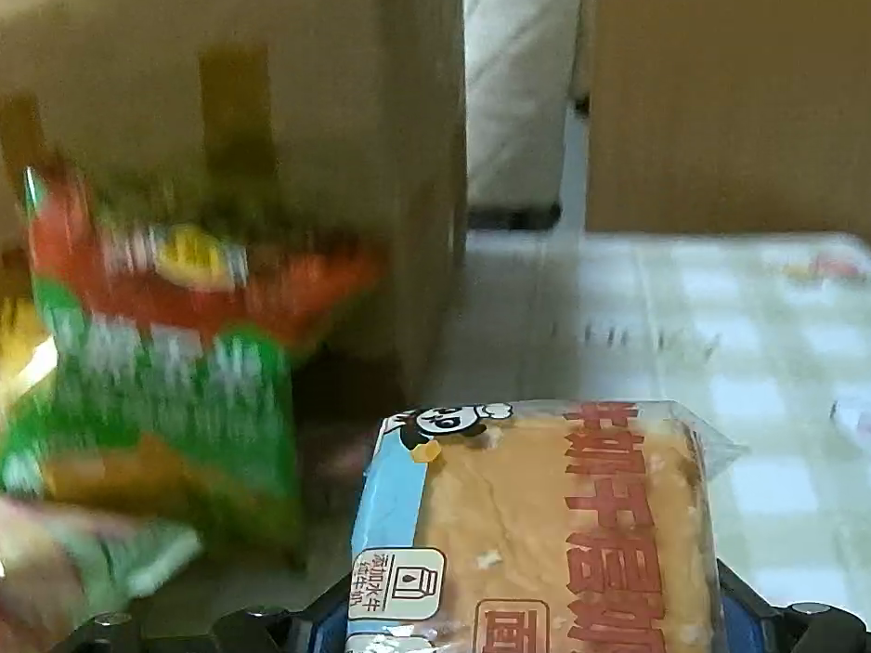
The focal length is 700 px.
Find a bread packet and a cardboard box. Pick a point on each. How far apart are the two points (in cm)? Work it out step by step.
Bread packet: pixel (536, 583), depth ≈ 11.6 cm
Cardboard box: pixel (304, 21), depth ≈ 20.5 cm
Offset across the image ≈ 18.3 cm
Depth offset = 20.5 − 11.6 = 8.9 cm
Distance = √(offset across the image² + depth offset²) = √(18.3² + 8.9²) = 20.3 cm
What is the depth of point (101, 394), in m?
0.182
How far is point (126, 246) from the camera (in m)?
0.180
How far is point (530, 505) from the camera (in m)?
0.129
